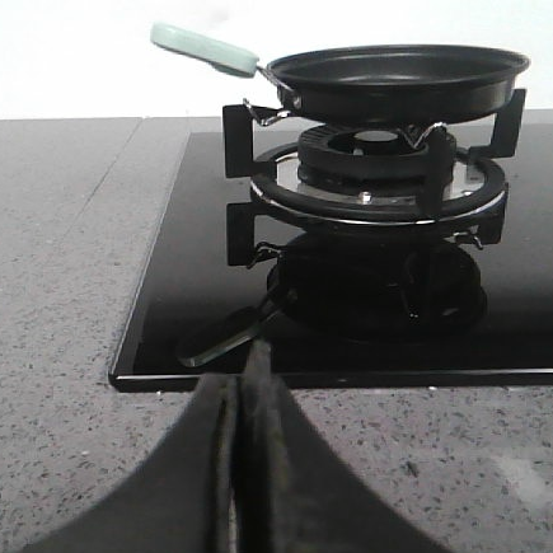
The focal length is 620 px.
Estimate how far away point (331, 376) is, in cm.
25.0
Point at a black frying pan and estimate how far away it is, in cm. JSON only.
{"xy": [332, 95], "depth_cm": 35.9}
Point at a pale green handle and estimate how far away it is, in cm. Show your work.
Location: (228, 57)
Edge pixels: (151, 32), (256, 67)
Size in the image = √((256 − 151)² + (67 − 32)²) = 111 px
Real size ≈ 6.3 cm
Distance = focal length × real size / size in the image = 620 × 6.3 / 111 = 35.2 cm
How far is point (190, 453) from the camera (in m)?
0.083
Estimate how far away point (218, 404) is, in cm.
10.2
